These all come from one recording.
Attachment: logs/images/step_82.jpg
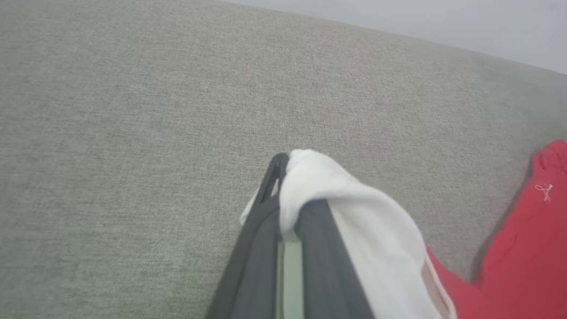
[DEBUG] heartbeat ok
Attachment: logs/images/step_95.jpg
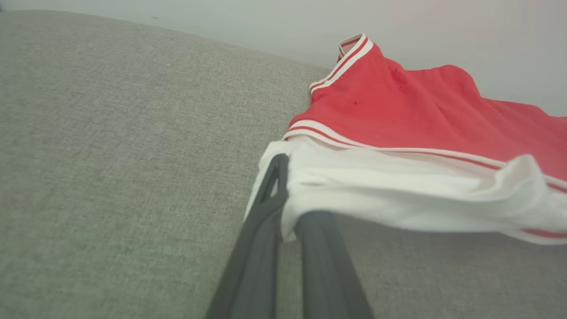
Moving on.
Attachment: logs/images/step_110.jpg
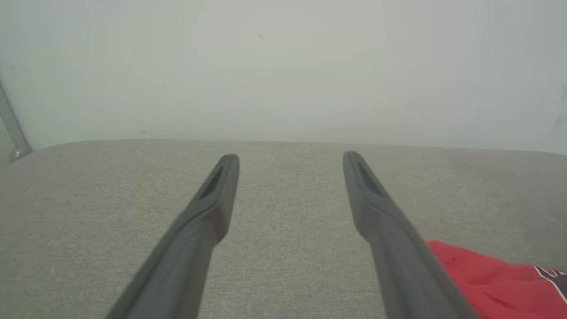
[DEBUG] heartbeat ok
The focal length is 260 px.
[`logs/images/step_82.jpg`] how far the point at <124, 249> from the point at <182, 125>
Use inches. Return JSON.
{"estimate_in": 3.4}

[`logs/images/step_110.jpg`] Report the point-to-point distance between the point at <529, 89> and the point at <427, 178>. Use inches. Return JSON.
{"estimate_in": 20.2}

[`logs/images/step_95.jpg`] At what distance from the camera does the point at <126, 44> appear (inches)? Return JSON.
{"estimate_in": 10.0}

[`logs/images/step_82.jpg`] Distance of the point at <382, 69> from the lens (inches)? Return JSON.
{"estimate_in": 11.1}

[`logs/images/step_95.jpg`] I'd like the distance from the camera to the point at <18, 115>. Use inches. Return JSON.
{"estimate_in": 6.8}

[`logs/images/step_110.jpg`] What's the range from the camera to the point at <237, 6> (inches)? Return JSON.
{"estimate_in": 20.0}

